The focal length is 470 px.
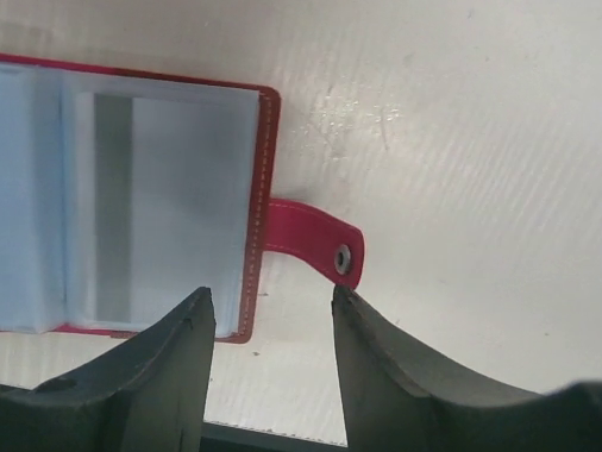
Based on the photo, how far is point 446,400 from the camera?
0.061 metres

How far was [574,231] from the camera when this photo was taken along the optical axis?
21.0 cm

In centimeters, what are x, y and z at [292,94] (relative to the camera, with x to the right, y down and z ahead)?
(-0.3, -4.8, 17.1)

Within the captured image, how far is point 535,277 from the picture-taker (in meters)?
0.214

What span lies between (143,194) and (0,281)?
0.195 feet

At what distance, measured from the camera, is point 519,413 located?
1.66 inches

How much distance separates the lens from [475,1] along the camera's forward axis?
0.563 ft

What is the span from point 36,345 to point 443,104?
0.624ft

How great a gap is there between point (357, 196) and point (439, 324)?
7.4cm

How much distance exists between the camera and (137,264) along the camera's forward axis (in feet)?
0.574

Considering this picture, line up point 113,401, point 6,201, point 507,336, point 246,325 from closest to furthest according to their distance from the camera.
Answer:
point 113,401 → point 6,201 → point 246,325 → point 507,336

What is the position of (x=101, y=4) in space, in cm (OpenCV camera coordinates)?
(-6.6, -7.3, 15.1)

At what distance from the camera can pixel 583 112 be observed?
7.58 inches

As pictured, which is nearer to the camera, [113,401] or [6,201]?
[113,401]

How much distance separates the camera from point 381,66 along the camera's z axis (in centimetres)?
17.3

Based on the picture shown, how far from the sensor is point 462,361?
22.1 cm

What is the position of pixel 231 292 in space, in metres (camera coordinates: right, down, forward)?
(-0.028, 0.027, 0.187)

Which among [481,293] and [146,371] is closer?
[146,371]

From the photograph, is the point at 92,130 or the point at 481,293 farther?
the point at 481,293

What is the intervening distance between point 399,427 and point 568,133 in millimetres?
169

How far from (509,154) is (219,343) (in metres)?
0.144

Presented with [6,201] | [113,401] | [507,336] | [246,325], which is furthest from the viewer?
[507,336]

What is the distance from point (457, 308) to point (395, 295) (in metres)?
0.031
